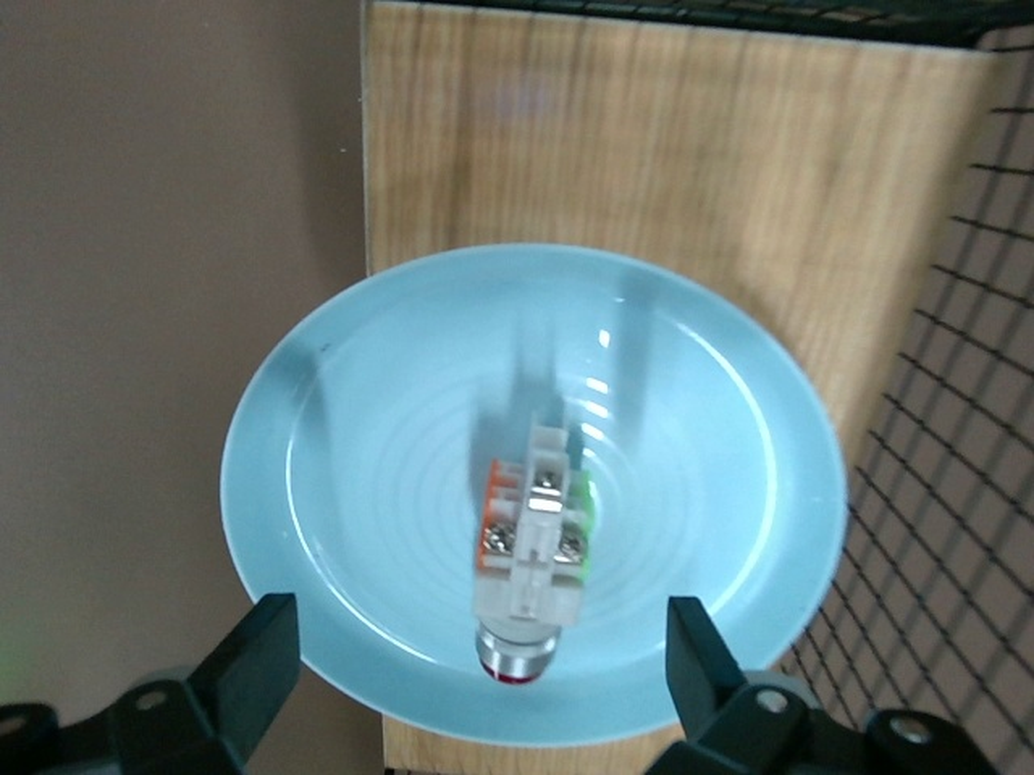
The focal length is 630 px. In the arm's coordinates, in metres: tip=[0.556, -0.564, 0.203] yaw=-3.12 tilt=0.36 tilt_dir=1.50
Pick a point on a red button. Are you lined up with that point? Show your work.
Red button: pixel (529, 552)
Where the gripper would land: (489, 569)
Gap right in the image: about 0.011 m
Gap up in the image: about 0.007 m
Image right, in the arm's axes = (cos(yaw), sin(yaw)) = (cos(-3.12), sin(-3.12)) = (-1.000, -0.022)
Image up, in the arm's axes = (-sin(yaw), cos(yaw)) = (0.022, -1.000)
Move = gap right * image right + gap up * image up = 0.011 * (-1.000, -0.022) + 0.007 * (0.022, -1.000) = (-0.011, -0.007) m
Target = tip + move = (0.556, -0.564) + (-0.011, -0.007) = (0.545, -0.571) m
Length of the move = sqrt((-0.011)^2 + (-0.007)^2) = 0.013 m
Lined up (within 0.02 m)? 0.013 < 0.02, so yes
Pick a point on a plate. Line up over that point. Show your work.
Plate: pixel (354, 436)
Where the gripper would land: (489, 569)
Gap right in the image: about -0.042 m
Gap up in the image: about 0.032 m
Image right, in the arm's axes = (cos(yaw), sin(yaw)) = (cos(-3.12), sin(-3.12)) = (-1.000, -0.022)
Image up, in the arm's axes = (-sin(yaw), cos(yaw)) = (0.022, -1.000)
Move = gap right * image right + gap up * image up = -0.042 * (-1.000, -0.022) + 0.032 * (0.022, -1.000) = (0.043, -0.031) m
Target = tip + move = (0.556, -0.564) + (0.043, -0.031) = (0.599, -0.595) m
Length of the move = sqrt(0.043^2 + (-0.031)^2) = 0.053 m
Lined up before the move (within 0.02 m)? 0.053 >= 0.02, so no
